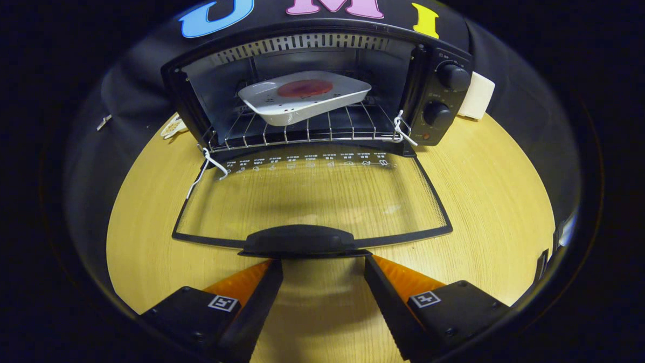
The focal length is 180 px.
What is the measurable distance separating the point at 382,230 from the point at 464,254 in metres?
0.115

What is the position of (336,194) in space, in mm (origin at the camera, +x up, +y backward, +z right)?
(-17, -197, 16)

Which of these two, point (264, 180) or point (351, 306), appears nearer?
point (351, 306)

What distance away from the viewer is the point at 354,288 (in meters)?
0.133

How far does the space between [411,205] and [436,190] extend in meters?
0.049

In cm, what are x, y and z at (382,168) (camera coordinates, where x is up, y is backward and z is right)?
(2.1, -22.0, 7.7)

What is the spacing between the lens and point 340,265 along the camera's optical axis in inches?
5.83

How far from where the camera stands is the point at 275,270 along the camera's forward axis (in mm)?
125

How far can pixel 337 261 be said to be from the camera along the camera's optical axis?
15.1cm

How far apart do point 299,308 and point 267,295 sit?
5.3 centimetres

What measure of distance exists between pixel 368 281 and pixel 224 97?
1.066ft

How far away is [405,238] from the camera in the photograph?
0.159 metres

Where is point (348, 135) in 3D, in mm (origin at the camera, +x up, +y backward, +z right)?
(60, -193, 29)

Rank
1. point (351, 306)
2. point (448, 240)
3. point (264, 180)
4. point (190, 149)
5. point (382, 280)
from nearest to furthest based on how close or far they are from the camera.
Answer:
point (382, 280) < point (351, 306) < point (448, 240) < point (264, 180) < point (190, 149)

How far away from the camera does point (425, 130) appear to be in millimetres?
190

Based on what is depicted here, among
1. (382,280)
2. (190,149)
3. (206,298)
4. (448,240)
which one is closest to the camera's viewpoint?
(206,298)

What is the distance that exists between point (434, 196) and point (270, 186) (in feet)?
0.672

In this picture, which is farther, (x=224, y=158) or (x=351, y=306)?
(x=224, y=158)

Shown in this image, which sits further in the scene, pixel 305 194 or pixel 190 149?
pixel 190 149

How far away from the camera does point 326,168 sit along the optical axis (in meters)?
0.222

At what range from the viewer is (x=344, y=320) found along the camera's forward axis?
111 millimetres

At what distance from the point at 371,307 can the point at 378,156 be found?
0.210 metres

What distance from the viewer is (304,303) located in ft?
0.407
